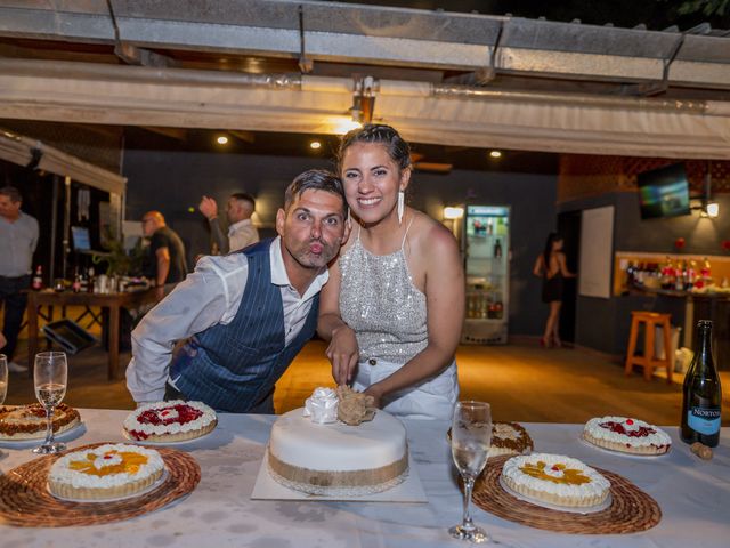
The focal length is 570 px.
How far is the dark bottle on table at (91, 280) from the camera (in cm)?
677.3
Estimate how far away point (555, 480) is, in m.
1.37
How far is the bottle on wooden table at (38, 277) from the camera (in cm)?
669.1
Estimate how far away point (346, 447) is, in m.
1.35
